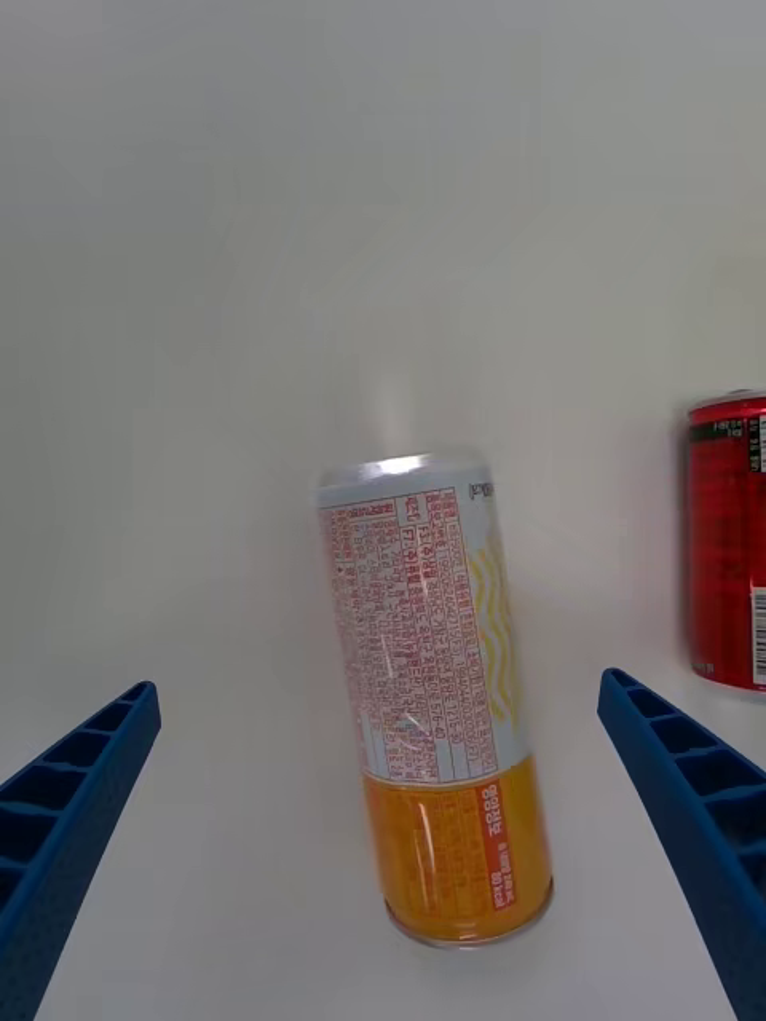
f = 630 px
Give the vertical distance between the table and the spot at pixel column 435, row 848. About 4.8 cm
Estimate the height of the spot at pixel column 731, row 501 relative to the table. About 3.4 cm
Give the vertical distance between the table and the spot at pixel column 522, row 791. About 5.0 cm
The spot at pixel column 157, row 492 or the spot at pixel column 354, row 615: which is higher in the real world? The spot at pixel column 354, row 615
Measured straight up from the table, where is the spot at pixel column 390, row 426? About 0.0 cm
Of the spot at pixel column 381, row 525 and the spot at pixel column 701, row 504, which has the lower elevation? The spot at pixel column 701, row 504
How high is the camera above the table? About 20.5 cm
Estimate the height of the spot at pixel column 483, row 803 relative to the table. About 5.3 cm
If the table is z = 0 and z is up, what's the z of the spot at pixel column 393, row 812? About 4.0 cm
